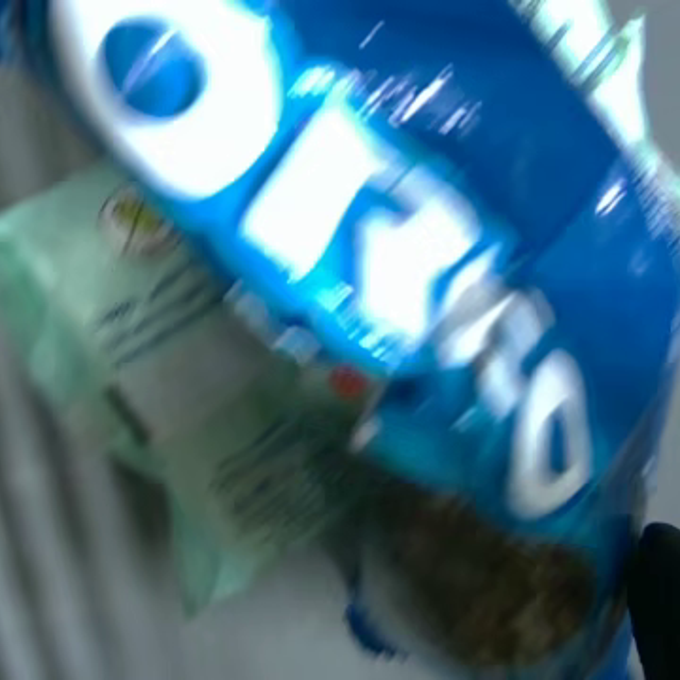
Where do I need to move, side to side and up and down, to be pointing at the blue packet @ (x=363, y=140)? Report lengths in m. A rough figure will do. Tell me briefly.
Move 0.01m to the right and 0.06m up to align with the blue packet @ (x=363, y=140).

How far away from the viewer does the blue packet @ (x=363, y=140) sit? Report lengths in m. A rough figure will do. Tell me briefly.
Looks like 0.08m.

